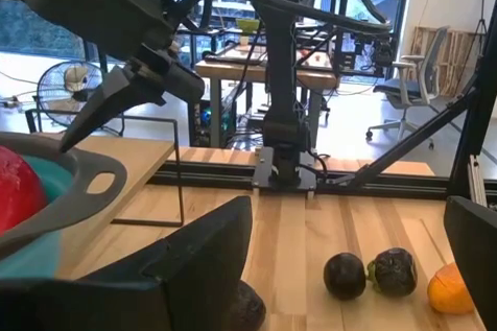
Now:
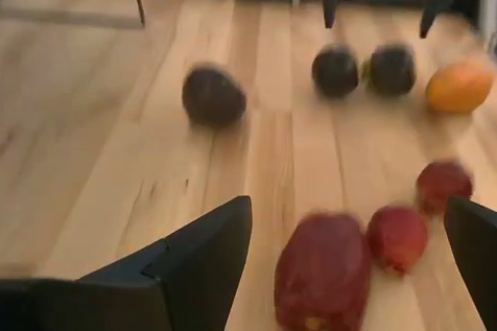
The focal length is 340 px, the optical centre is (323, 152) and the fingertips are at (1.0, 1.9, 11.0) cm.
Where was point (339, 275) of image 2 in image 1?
out of view
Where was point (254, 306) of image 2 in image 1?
out of view
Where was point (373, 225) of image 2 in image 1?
out of view
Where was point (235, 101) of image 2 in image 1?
[256, 314]
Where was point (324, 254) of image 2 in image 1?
out of view
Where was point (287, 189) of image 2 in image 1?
out of view
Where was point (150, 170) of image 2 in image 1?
out of view
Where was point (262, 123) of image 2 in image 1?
[279, 328]
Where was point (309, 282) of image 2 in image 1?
out of view
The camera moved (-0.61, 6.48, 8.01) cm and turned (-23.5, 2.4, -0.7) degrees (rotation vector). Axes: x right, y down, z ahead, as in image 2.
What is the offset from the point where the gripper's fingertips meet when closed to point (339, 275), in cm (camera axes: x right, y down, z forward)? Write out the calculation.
In image 1: out of view, so can't triangulate
Estimated depth ≈ 20.3 cm
Right of the camera = (x − centre x) × depth ÷ focal length = (339 − 323) × 20.3 ÷ 340 = 1.0 cm
Down from the camera = (y − centre y) × depth ÷ focal length = (275 − 152) × 20.3 ÷ 340 = 7.3 cm
Offset = (right, down, depth) − fingertips = (1.0, 7.3, 20.3) − (1.0, 1.9, 11.0) = (0.0, 5.4, 9.3) cm
If I closed now, would that point be between the fingertips? no
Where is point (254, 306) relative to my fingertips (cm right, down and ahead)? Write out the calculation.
In image 1: out of view, so can't triangulate
Estimated depth ≈ 23.4 cm
Right of the camera = (x − centre x) × depth ÷ focal length = (254 − 323) × 23.4 ÷ 340 = -4.7 cm
Down from the camera = (y − centre y) × depth ÷ focal length = (306 − 152) × 23.4 ÷ 340 = 10.6 cm
Offset = (right, down, depth) − fingertips = (-4.7, 10.6, 23.4) − (1.0, 1.9, 11.0) = (-5.7, 8.7, 12.4) cm
If I closed now, would that point be between the fingertips? no
